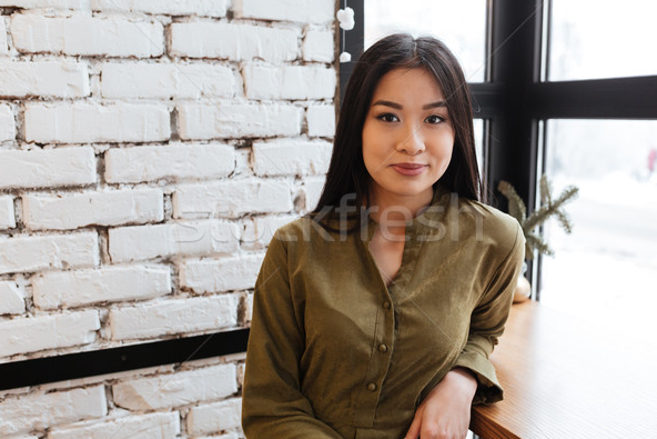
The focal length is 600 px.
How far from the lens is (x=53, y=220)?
1.14 metres

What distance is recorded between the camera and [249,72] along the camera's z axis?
1253mm

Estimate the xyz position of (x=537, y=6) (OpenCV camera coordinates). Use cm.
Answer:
(54, -55, 156)

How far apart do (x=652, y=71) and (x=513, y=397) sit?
0.80 m

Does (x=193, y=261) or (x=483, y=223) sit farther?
(x=193, y=261)

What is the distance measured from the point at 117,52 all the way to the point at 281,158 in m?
0.39

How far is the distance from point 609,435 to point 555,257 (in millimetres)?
659

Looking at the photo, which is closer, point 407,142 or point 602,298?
point 407,142

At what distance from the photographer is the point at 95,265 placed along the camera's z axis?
1.19m

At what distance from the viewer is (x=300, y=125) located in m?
1.32

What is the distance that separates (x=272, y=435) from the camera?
3.15ft

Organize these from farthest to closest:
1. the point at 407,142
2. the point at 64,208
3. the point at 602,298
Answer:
the point at 602,298 > the point at 64,208 > the point at 407,142

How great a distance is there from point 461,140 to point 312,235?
30 cm

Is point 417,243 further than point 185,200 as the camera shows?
No

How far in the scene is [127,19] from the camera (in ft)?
3.76

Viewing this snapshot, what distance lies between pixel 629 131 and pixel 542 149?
0.92 ft

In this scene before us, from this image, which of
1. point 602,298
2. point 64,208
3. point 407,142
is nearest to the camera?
point 407,142

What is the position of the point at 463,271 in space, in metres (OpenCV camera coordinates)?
(0.22, 0.09, 1.00)

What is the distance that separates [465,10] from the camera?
5.32 ft

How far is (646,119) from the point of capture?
50.8 inches

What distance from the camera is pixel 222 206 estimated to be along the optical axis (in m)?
1.27

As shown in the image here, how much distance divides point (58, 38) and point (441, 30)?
95 centimetres

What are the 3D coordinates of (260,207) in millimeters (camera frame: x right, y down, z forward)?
(-148, -26, 1304)
